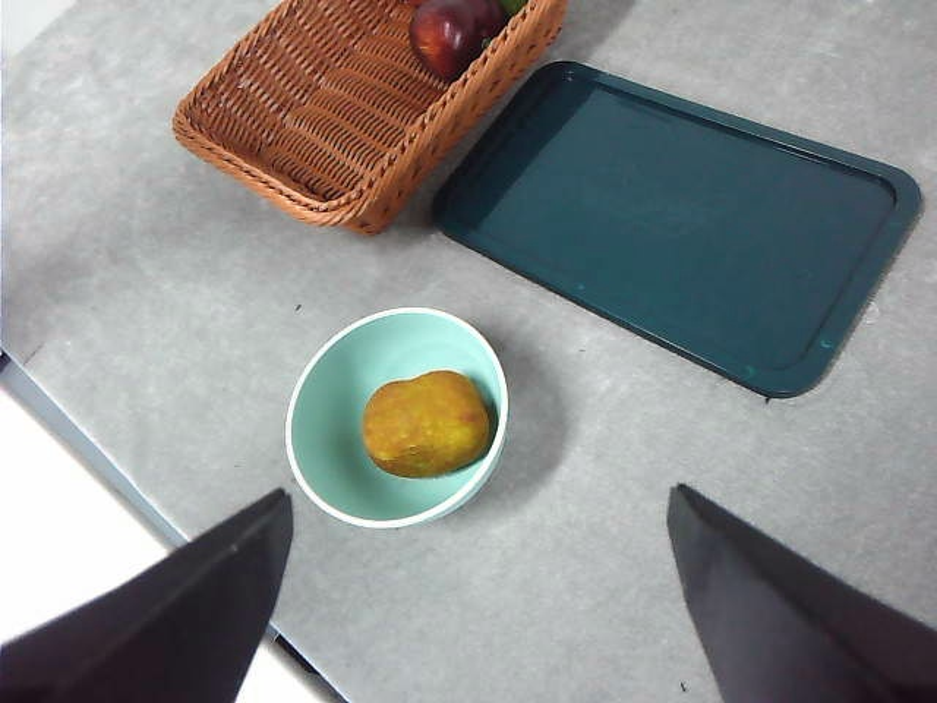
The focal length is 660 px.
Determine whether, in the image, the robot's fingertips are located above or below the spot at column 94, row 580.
Above
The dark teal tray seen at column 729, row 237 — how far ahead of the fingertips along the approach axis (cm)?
Approx. 29.1 centimetres
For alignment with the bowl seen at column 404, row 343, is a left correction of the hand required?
Yep
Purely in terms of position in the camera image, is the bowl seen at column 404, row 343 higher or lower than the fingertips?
Higher
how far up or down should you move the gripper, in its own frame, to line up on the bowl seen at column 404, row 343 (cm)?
6.5 centimetres down
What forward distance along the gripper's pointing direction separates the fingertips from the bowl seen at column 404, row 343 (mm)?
Approx. 259 millimetres
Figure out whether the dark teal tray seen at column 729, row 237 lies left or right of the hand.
Right
